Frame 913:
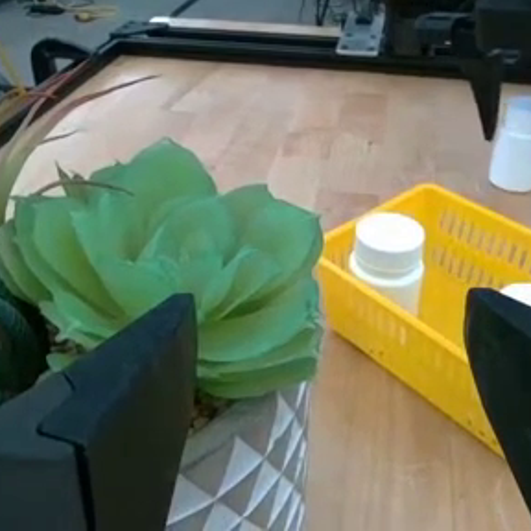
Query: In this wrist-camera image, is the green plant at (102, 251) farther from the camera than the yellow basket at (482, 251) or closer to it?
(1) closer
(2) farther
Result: (1) closer
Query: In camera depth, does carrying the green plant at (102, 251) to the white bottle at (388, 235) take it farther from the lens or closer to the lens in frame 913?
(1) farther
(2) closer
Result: (1) farther
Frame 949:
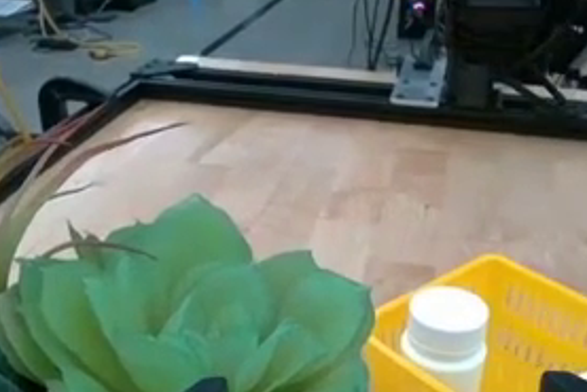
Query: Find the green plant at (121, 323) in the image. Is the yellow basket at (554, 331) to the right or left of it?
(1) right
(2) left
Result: (1) right
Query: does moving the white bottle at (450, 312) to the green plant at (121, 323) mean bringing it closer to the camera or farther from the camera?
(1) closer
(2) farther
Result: (1) closer
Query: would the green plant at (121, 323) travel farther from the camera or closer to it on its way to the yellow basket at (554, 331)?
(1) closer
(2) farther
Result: (2) farther
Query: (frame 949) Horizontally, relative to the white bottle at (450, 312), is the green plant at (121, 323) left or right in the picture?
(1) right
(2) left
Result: (2) left
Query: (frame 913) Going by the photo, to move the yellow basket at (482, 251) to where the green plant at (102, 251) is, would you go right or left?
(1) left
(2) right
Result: (1) left
